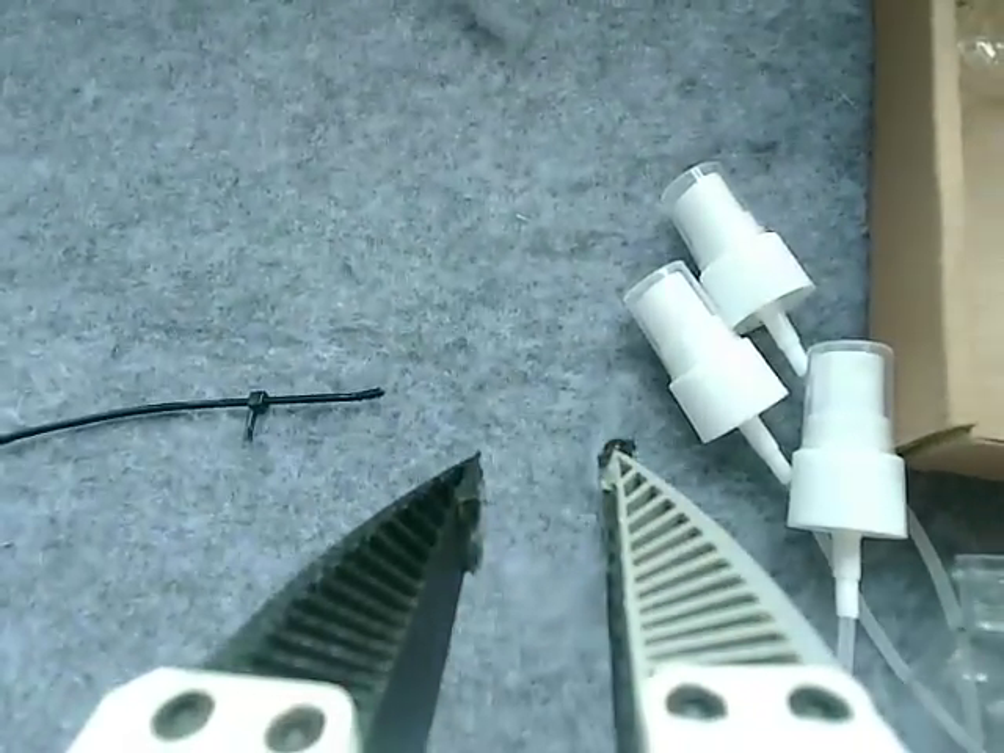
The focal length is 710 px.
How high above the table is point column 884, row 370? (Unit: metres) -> Roughly 0.023 m.
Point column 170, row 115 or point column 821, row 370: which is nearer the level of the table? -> Point column 170, row 115.
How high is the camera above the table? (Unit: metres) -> Roughly 0.179 m.
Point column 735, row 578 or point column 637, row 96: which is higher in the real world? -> Point column 735, row 578.
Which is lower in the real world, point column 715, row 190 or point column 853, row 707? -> Point column 715, row 190.
